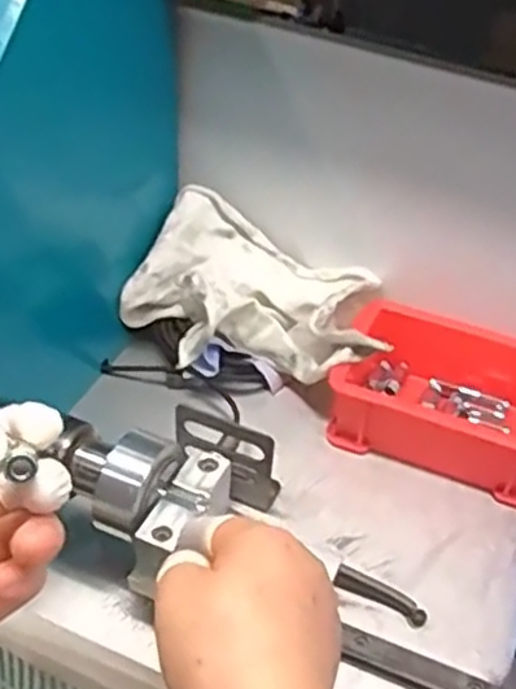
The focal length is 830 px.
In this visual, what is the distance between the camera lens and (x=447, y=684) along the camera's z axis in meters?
0.39

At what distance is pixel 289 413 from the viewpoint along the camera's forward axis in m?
0.55

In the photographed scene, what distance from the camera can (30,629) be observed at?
344 millimetres

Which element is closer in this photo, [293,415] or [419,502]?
[419,502]

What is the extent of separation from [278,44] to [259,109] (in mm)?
43

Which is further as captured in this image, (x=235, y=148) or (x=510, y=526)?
(x=235, y=148)

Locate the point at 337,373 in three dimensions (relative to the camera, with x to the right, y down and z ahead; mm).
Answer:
(49, 18, 501)

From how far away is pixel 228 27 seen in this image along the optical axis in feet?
1.67

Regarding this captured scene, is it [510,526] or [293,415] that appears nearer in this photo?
[510,526]

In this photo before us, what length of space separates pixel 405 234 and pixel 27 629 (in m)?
0.35

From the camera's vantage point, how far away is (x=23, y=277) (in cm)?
57.9

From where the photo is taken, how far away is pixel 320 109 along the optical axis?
1.718ft

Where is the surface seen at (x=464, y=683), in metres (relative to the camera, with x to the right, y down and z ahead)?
(0.103, 0.168, 0.394)

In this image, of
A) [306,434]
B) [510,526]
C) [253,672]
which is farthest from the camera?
[306,434]

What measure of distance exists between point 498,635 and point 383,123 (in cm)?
30.8

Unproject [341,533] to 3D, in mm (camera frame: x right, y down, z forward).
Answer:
(49, 111, 474)

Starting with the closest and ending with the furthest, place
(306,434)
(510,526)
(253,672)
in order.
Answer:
1. (253,672)
2. (510,526)
3. (306,434)

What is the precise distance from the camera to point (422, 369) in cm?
56.5

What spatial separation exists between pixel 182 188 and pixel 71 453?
24.1 cm

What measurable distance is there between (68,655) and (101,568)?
0.10 metres

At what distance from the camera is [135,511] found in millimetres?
384

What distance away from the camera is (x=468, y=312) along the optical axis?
1.849 ft

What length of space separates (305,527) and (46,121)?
0.962 ft
